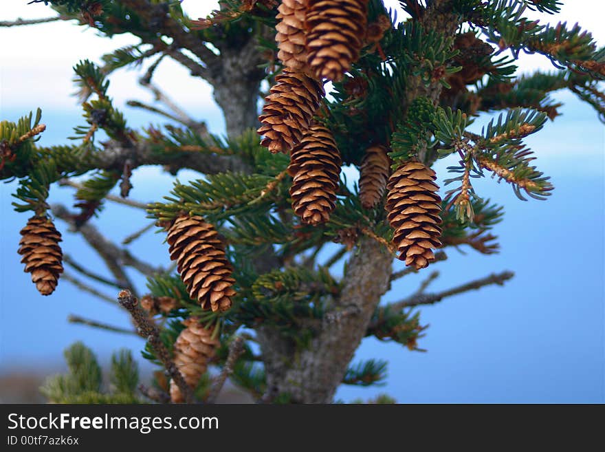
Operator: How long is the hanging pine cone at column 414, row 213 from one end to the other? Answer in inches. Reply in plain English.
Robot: In the real world, the longest dimension of the hanging pine cone at column 414, row 213 is about 1.7 in.
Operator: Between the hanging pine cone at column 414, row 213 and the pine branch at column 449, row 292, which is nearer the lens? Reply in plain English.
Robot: Out of the pine branch at column 449, row 292 and the hanging pine cone at column 414, row 213, closest to the camera is the hanging pine cone.
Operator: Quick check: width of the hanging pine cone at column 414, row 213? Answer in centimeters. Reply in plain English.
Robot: Side to side, the width of the hanging pine cone at column 414, row 213 is about 2.2 cm.
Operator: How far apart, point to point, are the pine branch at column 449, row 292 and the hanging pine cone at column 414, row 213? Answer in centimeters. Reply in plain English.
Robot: A straight line from the pine branch at column 449, row 292 to the hanging pine cone at column 414, row 213 would be 17.5 cm long.
